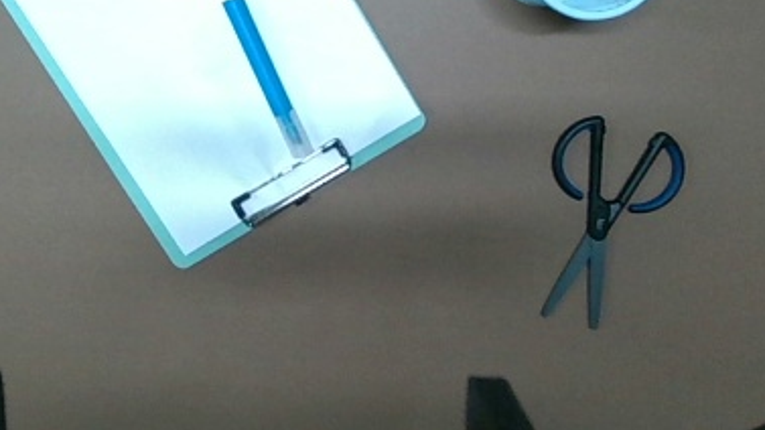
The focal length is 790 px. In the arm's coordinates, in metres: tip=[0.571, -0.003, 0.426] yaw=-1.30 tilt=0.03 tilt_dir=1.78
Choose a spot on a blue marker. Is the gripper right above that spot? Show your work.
Blue marker: at (297, 138)
Spot straight below the gripper: (294, 127)
Gap right in the picture ≈ 0.002 m
Gap up in the picture ≈ -0.009 m
Picture right, in the arm's axes = (cos(yaw), sin(yaw)) = (cos(-1.30), sin(-1.30)) = (0.267, -0.964)
Picture up, in the arm's axes = (-sin(yaw), cos(yaw)) = (0.964, 0.267)
Move = gap right × picture right + gap up × picture up = 0.002 × (0.267, -0.964) + (-0.009) × (0.964, 0.267) = (-0.008, -0.004) m
Target = tip + move = (0.571, -0.003) + (-0.008, -0.004) = (0.563, -0.007) m
Distance to move = √((-0.008)² + (-0.004)²) = 0.009 m
Lined up (within 0.02 m)? 0.009 < 0.02, so yes
